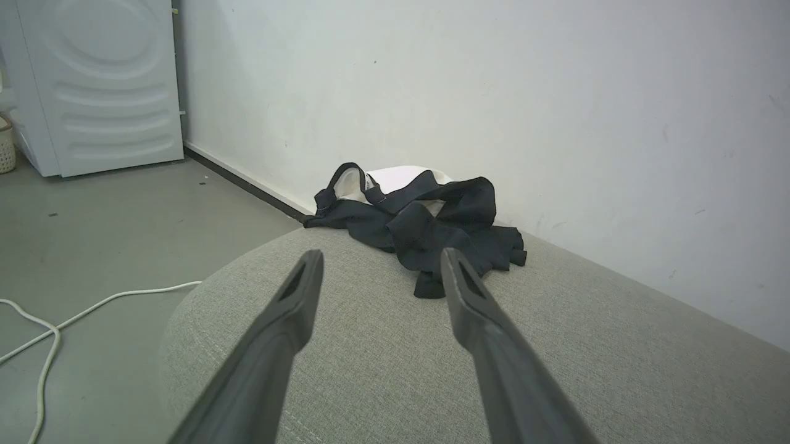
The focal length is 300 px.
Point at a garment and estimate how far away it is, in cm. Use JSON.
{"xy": [420, 222], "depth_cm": 36.0}
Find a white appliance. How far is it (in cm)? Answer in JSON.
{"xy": [99, 86], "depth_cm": 101.9}
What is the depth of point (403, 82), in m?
0.752
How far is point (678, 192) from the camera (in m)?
0.526
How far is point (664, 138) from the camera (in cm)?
51.7
